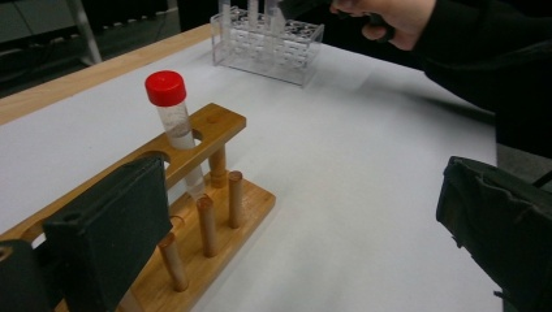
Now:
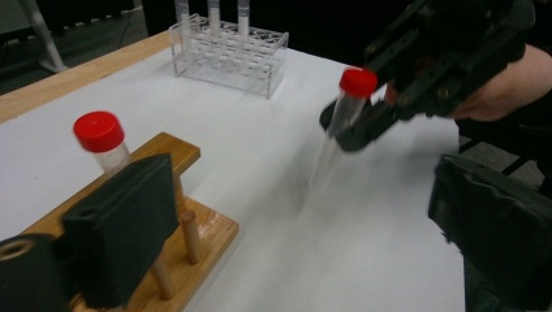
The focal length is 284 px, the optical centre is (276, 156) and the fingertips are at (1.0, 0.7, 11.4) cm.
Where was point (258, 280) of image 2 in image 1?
[293, 249]
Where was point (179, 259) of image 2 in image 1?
[220, 223]
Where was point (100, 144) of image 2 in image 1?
[167, 99]
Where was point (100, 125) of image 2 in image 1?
[168, 81]
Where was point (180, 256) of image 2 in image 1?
[221, 220]
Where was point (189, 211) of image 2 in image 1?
[237, 172]
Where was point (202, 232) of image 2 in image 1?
[242, 200]
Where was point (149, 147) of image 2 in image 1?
[200, 114]
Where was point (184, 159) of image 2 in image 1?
[232, 126]
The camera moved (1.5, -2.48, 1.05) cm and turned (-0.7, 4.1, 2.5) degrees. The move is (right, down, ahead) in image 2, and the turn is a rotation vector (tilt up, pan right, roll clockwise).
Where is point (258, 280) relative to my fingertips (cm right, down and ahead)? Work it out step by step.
Match in image 1: (293, 249)
Lens distortion: small
Corrected for the turn = (293, 249) rotated by (0.7, -4.1, -2.5) degrees = (277, 245)
Parallax in y = 245 - 280 = -35 px
Pixels from centre = 245 - 156 = 89 px
Depth = (focal length · move down - pixels from centre · move ahead) / parallax = (284 · (-2.48) - 89 · 1.05) / (-35) = (-704.32 - 93.45) / (-35) = -797.77 / (-35) = 22.8 cm
Right of the camera = (x - centre x) · depth / focal length = (258 - 276) · 22.8 / 284 = -1.4 cm
Down from the camera = (y - centre y) · depth / focal length = (280 - 156) · 22.8 / 284 = 10.0 cm
From the fingertips = (right, down, depth) - fingertips = (-1.4, 10.0, 22.8) - (1.0, 0.7, 11.4) = (-2.4, 9.3, 11.4) cm
Between the fingers? no
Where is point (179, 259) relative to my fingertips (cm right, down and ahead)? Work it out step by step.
Match in image 1: (220, 223)
Lens distortion: small
Corrected for the turn = (220, 223) rotated by (0.7, -4.1, -2.5) degrees = (202, 223)
Parallax in y = 223 - 259 = -36 px
Pixels from centre = 223 - 156 = 67 px
Depth = (focal length · move down - pixels from centre · move ahead) / parallax = (284 · (-2.48) - 67 · 1.05) / (-36) = (-704.32 - 70.35) / (-36) = -774.67 / (-36) = 21.5 cm
Right of the camera = (x - centre x) · depth / focal length = (179 - 276) · 21.5 / 284 = -7.3 cm
Down from the camera = (y - centre y) · depth / focal length = (259 - 156) · 21.5 / 284 = 7.8 cm
From the fingertips = (right, down, depth) - fingertips = (-7.3, 7.8, 21.5) - (1.0, 0.7, 11.4) = (-8.3, 7.1, 10.1) cm
Between the fingers? no
